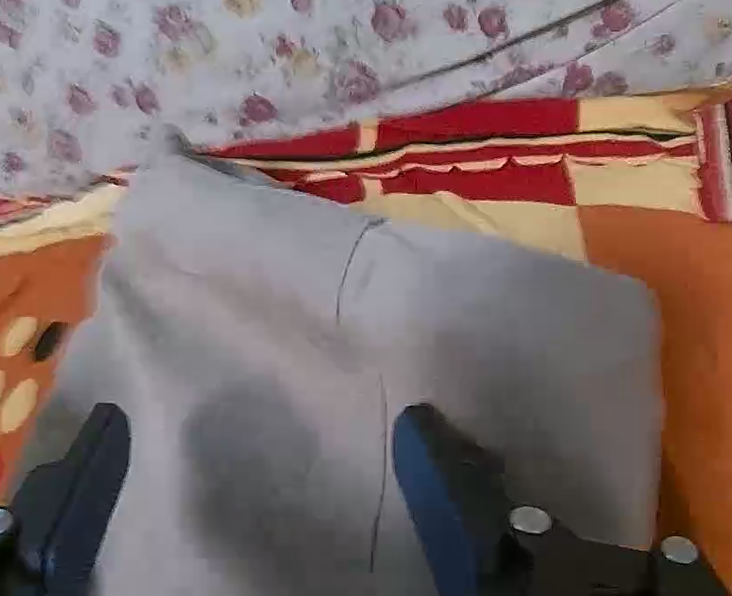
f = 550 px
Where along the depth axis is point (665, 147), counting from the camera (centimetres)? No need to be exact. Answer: Approx. 29 cm.
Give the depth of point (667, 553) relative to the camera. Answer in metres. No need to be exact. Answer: Approx. 0.07 m.
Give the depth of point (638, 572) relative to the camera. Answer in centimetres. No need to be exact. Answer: Approx. 7 cm.
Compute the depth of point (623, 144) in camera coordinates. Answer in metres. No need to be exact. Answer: Approx. 0.30 m.
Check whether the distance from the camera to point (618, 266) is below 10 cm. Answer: No.
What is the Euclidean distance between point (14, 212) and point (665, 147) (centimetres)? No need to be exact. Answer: Approx. 55 cm.
